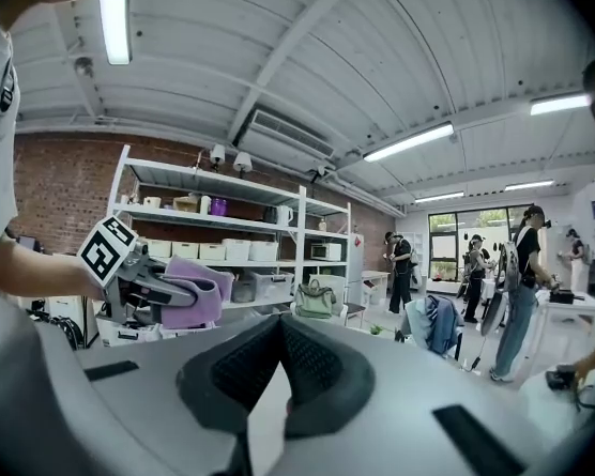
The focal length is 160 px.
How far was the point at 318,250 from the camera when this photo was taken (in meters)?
2.556

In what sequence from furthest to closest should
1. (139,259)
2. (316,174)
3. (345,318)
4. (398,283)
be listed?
(398,283), (316,174), (345,318), (139,259)

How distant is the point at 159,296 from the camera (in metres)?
0.200

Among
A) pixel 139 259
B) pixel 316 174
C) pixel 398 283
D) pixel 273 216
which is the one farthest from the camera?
pixel 398 283

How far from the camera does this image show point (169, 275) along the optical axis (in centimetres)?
23.1

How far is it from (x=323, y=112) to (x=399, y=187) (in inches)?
115.89

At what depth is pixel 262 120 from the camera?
1.563 m

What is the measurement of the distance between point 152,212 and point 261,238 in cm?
146.7

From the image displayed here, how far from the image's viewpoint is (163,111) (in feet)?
4.309

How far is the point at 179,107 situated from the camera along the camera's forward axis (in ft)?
4.377

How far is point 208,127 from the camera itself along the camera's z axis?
179.5 centimetres

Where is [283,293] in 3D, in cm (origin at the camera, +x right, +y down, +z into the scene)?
(-16.0, 63.8, 178.6)

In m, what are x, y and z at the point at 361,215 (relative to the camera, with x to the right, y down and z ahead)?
(1.611, -0.560, 3.945)

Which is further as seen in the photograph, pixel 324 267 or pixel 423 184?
pixel 423 184

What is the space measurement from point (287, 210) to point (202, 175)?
102.0 centimetres

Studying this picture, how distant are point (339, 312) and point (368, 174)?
9.660 ft

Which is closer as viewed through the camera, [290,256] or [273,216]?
[273,216]

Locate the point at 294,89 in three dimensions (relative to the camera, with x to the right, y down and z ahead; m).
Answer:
(0.003, -1.614, 1.379)

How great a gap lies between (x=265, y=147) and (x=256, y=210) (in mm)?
900

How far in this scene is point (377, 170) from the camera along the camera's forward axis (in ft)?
10.050

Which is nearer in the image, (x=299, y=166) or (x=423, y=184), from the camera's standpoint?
(x=299, y=166)

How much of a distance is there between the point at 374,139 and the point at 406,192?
205.1 centimetres

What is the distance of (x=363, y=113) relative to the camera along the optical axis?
167.9cm
